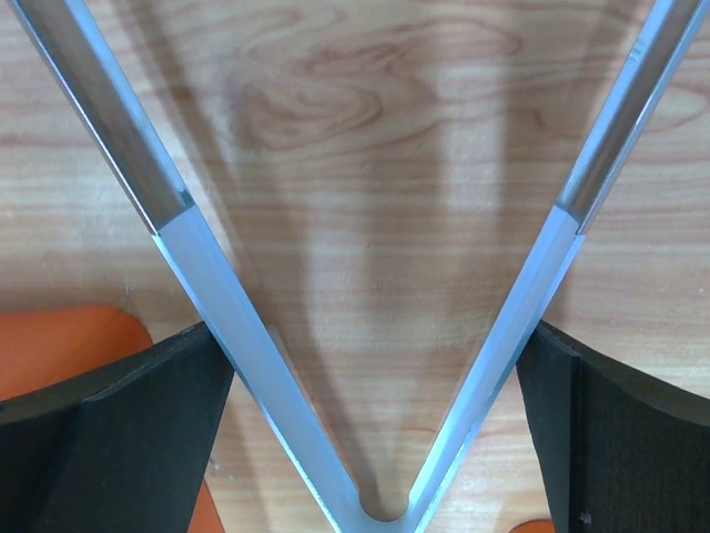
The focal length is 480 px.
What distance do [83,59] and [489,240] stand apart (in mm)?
112

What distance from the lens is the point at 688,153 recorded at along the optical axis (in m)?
0.120

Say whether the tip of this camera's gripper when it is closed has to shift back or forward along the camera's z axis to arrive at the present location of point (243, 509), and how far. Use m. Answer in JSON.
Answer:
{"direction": "forward", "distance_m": 0.045}

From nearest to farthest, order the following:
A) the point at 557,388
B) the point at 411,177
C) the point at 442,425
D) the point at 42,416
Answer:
the point at 42,416, the point at 557,388, the point at 411,177, the point at 442,425

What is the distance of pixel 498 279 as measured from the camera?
0.141m

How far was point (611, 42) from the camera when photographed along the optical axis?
0.111 m

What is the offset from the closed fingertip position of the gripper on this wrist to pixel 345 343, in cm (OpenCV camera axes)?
(-0.9, 0.6, 0.6)

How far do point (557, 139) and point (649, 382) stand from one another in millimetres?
66

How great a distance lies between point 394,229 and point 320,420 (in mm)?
77

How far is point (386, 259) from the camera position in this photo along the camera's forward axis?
142mm

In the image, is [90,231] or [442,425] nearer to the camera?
[90,231]

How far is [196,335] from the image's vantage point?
126 mm

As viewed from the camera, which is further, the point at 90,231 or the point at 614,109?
the point at 90,231

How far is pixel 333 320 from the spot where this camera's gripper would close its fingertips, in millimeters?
13

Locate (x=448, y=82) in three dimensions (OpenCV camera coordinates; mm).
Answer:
(24, -47, 119)

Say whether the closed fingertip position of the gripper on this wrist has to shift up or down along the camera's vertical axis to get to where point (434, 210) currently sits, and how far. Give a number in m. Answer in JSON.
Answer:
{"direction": "up", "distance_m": 0.034}

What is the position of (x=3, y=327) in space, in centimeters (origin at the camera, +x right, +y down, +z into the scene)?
(-10.5, 1.8, 15.1)

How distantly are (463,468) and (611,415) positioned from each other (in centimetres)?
10.6

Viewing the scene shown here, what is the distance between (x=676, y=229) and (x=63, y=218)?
178 mm

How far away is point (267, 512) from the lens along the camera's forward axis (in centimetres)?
19.4

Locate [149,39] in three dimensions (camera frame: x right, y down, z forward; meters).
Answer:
(-0.051, -0.057, 0.122)

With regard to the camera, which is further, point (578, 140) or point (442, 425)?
point (442, 425)

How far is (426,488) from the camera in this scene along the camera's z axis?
0.173 m

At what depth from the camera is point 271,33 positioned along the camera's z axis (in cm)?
11.8

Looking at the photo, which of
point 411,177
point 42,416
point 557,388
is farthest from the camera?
point 411,177

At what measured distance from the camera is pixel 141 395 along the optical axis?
3.83 inches

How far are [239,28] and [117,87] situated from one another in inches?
1.28
